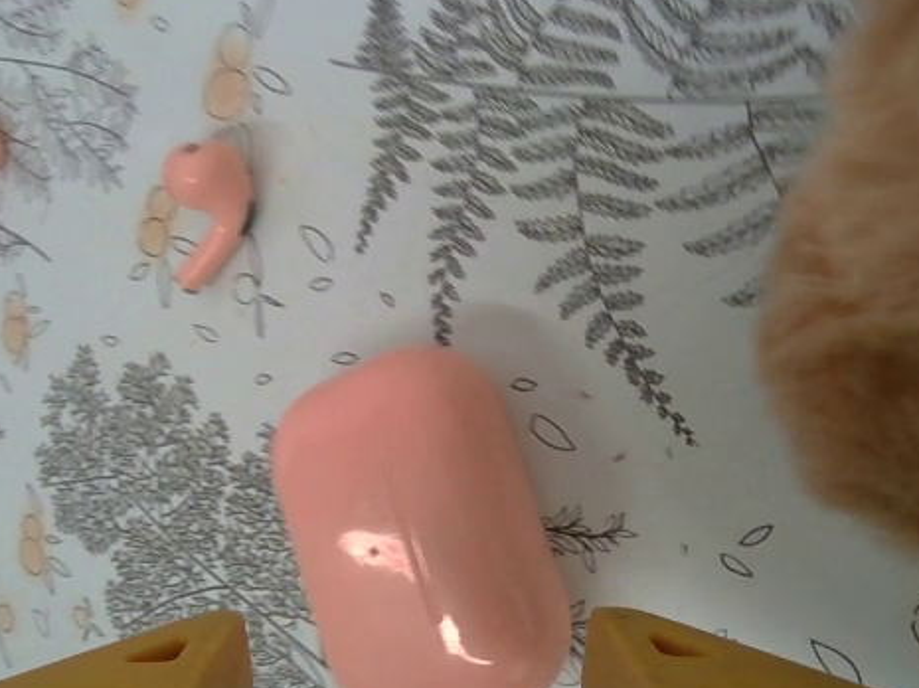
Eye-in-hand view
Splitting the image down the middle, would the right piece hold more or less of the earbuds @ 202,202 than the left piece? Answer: less
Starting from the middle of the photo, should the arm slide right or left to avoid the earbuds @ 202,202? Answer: right
